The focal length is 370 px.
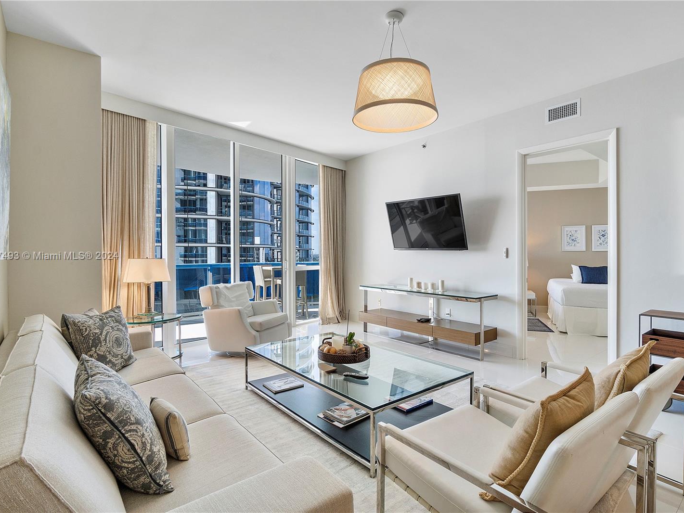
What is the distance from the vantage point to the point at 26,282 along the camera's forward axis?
276 cm

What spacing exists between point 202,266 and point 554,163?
6628mm

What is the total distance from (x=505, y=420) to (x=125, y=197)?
13.4 ft

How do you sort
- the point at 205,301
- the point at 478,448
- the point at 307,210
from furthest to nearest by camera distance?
the point at 307,210 > the point at 205,301 > the point at 478,448

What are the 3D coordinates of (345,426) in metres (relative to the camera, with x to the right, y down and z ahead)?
(0.02, 1.10, 2.38)

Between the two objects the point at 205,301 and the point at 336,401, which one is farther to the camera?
the point at 205,301

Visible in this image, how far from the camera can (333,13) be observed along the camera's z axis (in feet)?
8.12

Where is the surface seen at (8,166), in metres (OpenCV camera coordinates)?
(-2.01, -0.54, 2.28)

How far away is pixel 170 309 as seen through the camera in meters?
4.41

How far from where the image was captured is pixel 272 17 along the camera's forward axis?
2.53 meters

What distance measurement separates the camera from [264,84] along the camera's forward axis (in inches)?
138

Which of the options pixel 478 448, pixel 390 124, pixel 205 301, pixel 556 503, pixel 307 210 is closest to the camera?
pixel 556 503

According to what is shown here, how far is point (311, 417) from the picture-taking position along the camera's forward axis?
2507 mm

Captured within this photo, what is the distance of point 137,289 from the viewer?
402 centimetres

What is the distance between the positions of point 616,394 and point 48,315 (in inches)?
141

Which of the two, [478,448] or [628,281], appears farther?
[628,281]

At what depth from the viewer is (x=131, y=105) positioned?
3973 millimetres

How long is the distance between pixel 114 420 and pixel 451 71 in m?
3.42

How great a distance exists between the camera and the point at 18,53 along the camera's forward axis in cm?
274

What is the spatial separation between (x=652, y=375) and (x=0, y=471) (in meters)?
1.97

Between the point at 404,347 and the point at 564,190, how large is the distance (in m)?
5.55

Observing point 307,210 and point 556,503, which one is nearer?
point 556,503

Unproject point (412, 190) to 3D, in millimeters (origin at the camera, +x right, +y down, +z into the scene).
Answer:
(1021, -959, 5331)
